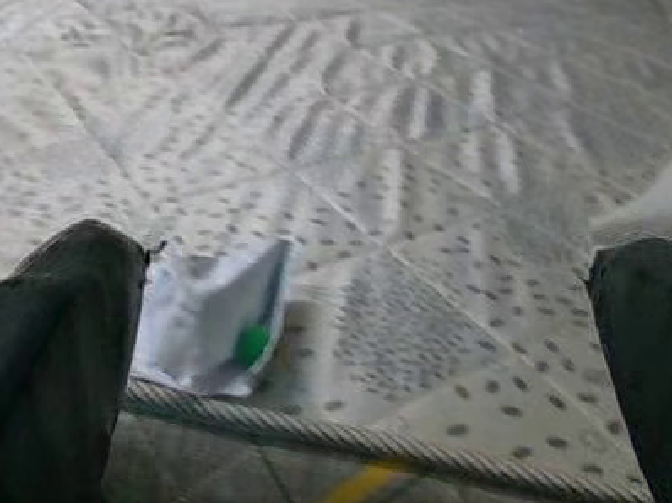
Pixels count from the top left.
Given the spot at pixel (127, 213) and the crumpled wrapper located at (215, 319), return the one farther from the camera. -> the spot at pixel (127, 213)
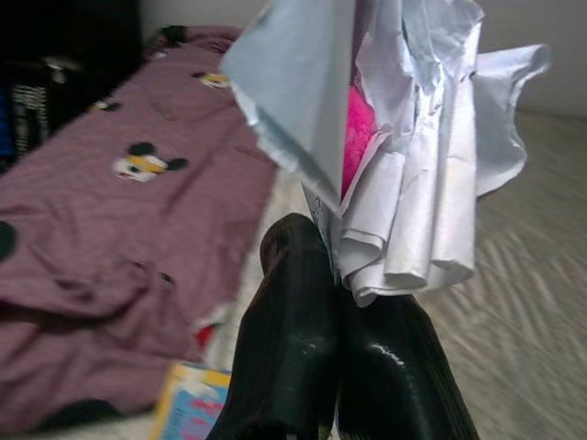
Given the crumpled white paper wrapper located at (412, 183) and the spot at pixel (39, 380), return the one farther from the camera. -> the spot at pixel (39, 380)
